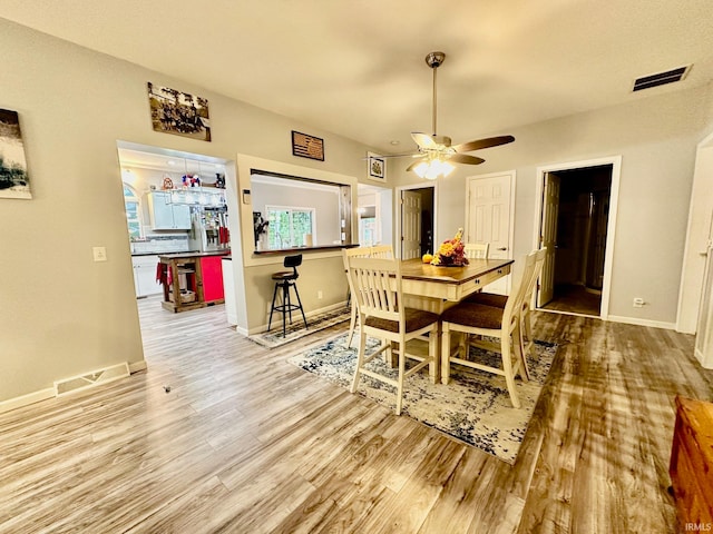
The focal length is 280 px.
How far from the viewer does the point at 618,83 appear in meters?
2.94

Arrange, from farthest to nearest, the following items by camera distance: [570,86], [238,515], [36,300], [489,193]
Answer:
[489,193] → [570,86] → [36,300] → [238,515]

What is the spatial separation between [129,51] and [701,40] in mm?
4559

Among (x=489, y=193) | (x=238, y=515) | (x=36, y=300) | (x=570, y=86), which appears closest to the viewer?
(x=238, y=515)

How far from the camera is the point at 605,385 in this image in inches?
88.4

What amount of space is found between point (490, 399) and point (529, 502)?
812mm

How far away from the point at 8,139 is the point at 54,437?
2.06 metres

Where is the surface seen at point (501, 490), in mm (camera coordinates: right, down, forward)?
(697, 1071, 1364)

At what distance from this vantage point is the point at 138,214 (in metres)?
5.95

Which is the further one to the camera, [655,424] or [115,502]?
[655,424]

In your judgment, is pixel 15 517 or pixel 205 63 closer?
pixel 15 517

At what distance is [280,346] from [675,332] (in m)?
4.53

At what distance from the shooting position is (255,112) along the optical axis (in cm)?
336

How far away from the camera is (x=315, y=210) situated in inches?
336

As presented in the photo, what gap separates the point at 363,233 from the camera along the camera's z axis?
401 inches

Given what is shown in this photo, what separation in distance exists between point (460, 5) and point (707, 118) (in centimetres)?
316

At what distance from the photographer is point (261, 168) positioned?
3.46 meters

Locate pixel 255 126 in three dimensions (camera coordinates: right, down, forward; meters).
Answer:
(-1.19, -1.67, 3.37)

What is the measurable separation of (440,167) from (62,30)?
3.05 m

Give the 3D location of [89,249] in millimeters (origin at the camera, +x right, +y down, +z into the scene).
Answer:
(-2214, -143, 2361)

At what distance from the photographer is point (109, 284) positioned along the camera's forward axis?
248cm

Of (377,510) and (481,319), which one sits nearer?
(377,510)

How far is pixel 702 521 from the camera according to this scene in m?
0.97
